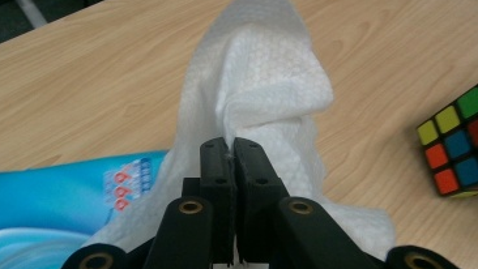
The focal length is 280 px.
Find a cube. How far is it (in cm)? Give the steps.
Pixel: (449, 131)
Endpoints: (447, 105), (447, 195)
Span in pixels = 195 - 105 = 90 px
Real span: about 6.2 cm
Depth = focal length * real span / span in pixels = 280 * 6.2 / 90 = 19.3 cm
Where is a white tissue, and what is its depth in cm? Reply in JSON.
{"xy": [256, 86], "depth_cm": 14.1}
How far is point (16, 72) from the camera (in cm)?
29.5
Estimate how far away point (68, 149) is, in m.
0.24
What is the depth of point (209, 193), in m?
0.08
